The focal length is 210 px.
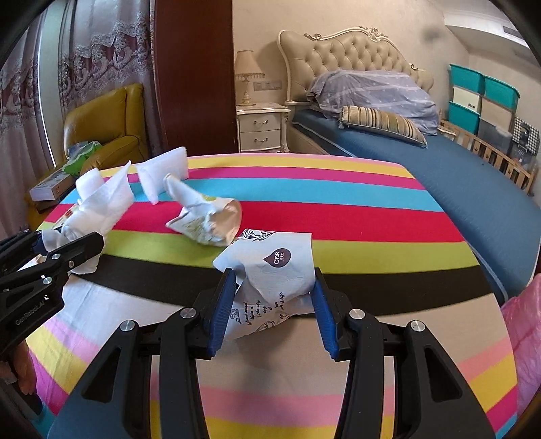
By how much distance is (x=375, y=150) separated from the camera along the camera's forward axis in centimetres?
83.1

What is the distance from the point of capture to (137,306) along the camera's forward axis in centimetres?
14.3

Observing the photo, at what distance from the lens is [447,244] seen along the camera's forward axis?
190 mm

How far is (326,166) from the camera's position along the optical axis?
34.1cm

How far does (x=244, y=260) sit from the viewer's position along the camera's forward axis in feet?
0.376

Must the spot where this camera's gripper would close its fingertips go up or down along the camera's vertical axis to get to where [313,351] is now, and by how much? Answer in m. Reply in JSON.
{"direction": "down", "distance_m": 0.052}

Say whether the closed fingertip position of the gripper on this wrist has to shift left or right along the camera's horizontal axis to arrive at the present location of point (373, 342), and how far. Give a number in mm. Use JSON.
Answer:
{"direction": "right", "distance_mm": 34}

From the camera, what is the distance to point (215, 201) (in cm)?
17.7

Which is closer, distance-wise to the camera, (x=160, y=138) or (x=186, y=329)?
(x=186, y=329)

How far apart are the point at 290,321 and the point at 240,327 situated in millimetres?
44

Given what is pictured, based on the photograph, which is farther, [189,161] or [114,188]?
[189,161]

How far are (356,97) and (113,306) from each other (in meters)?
1.644

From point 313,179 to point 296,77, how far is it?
1.653 m

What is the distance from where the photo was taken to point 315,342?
0.127 m

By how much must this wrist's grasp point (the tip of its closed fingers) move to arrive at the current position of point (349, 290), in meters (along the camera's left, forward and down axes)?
(-0.063, 0.029, 0.020)

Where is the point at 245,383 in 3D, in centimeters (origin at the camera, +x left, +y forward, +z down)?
(1.7, 10.3, 10.3)

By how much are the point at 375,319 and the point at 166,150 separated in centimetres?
76.6

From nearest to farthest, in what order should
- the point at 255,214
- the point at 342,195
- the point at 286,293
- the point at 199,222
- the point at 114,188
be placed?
the point at 286,293
the point at 114,188
the point at 199,222
the point at 255,214
the point at 342,195

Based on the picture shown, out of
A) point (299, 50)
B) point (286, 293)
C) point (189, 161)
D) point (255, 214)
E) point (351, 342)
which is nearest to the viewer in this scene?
point (351, 342)

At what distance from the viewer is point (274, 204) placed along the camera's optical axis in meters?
0.254

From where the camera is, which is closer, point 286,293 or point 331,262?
point 286,293

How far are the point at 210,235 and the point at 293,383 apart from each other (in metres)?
0.141

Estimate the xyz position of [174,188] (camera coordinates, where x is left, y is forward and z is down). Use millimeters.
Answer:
(96, 188, -34)

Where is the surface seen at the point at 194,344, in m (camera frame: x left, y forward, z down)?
(0.029, 0.063, 0.045)

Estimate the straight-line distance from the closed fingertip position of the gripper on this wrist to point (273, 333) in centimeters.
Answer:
4.2

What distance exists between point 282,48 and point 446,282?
6.129 feet

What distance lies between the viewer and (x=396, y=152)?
802mm
